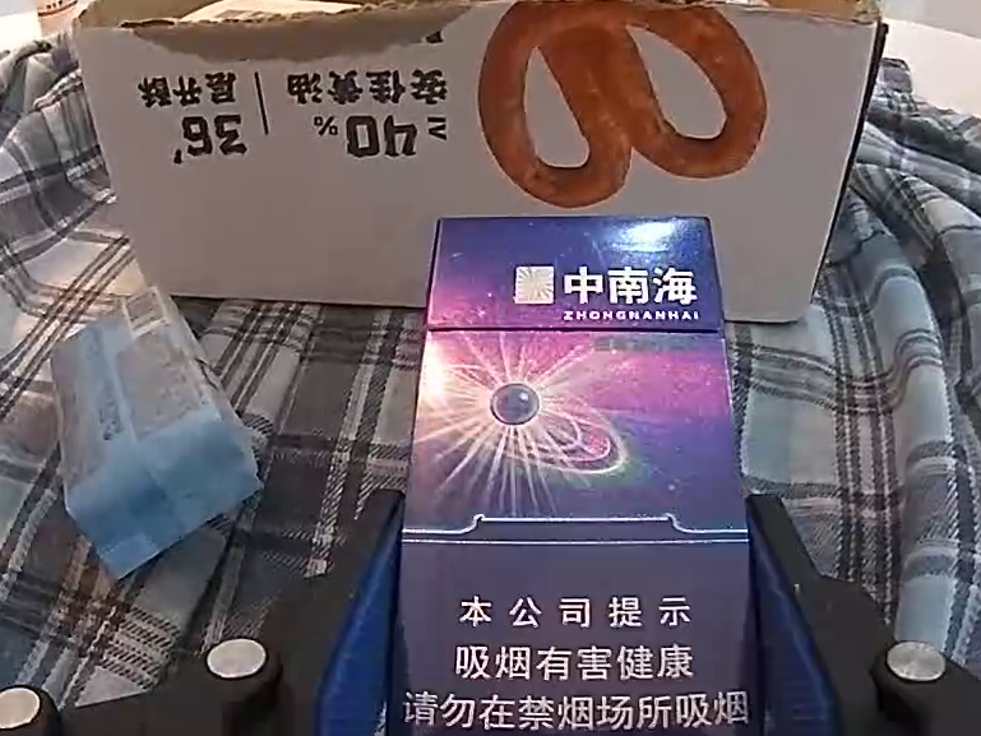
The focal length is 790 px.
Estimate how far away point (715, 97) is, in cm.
17.8
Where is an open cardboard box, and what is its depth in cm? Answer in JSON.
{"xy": [481, 147], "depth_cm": 19.0}
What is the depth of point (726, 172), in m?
0.190
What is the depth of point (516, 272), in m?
0.131
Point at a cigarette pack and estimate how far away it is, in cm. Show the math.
Position in the image: (577, 478)
Edge pixels: (403, 504), (745, 507)
Apparent span = √((745 − 403)² + (507 − 504)²) = 342 px
Physical span ≈ 4.8 cm
Depth = focal length × physical span / apparent span = 790 × 4.8 / 342 = 11.1 cm
